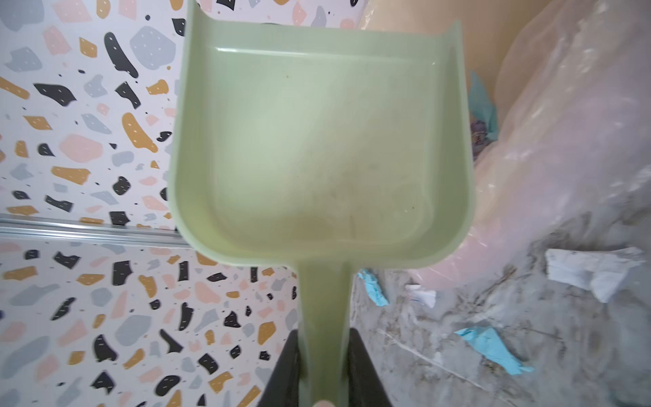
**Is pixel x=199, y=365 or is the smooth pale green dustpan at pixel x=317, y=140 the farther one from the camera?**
It would be pixel x=199, y=365.

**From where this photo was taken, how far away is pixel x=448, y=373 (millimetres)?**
Looks like 373 mm.

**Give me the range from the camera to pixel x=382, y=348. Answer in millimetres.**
Approximately 484 mm.

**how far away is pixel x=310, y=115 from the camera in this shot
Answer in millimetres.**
Approximately 114 mm.

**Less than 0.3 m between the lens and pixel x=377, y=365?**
no

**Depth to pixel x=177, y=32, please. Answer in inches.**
14.0 in, roughly.

